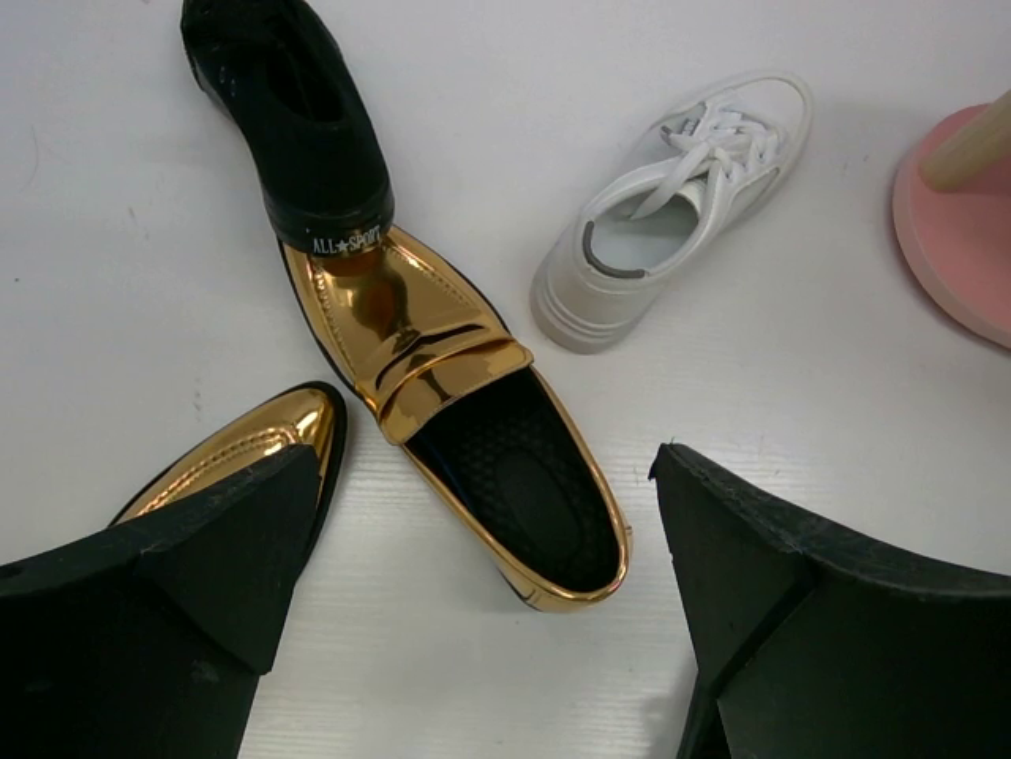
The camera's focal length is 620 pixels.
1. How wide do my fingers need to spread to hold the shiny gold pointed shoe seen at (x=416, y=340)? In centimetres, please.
Roughly 8 cm
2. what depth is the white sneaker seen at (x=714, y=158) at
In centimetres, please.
Roughly 34 cm
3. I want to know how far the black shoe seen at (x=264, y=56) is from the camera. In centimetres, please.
Roughly 31 cm
